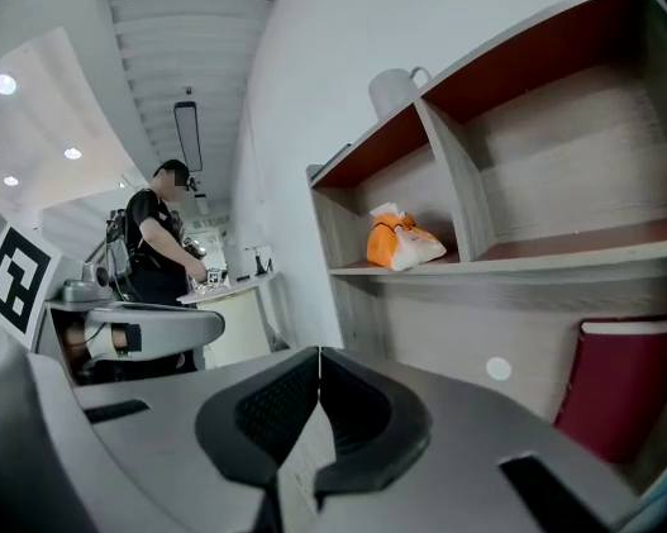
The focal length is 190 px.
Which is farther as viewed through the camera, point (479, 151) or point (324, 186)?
point (324, 186)

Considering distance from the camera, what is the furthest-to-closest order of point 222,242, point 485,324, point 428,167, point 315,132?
point 222,242 > point 315,132 > point 428,167 > point 485,324

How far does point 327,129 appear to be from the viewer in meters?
0.530

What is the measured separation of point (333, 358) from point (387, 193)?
0.405 metres

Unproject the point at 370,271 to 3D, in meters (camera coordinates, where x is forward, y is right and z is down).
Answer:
(0.327, 0.063, 0.009)

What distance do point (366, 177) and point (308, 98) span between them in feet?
1.518

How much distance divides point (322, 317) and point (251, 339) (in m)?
0.371

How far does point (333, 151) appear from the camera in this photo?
0.533 m

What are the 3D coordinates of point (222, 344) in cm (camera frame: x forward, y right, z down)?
(80.3, -52.7, 38.1)

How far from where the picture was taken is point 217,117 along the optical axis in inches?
62.84

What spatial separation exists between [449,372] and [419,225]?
1.078ft

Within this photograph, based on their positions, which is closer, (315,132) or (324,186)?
(324,186)

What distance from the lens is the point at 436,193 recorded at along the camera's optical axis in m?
0.320

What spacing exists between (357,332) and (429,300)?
0.202 meters

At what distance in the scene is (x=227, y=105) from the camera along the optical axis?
4.898ft

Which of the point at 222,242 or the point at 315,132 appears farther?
the point at 222,242

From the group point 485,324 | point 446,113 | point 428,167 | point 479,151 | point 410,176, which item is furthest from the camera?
point 410,176

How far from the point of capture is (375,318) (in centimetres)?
51.7

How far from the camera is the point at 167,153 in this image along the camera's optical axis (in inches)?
72.00

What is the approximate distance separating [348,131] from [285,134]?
510 millimetres

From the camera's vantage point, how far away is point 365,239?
0.507 metres

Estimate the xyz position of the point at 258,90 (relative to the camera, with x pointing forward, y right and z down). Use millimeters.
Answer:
(1011, -530, -1268)

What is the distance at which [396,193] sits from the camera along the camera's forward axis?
393mm
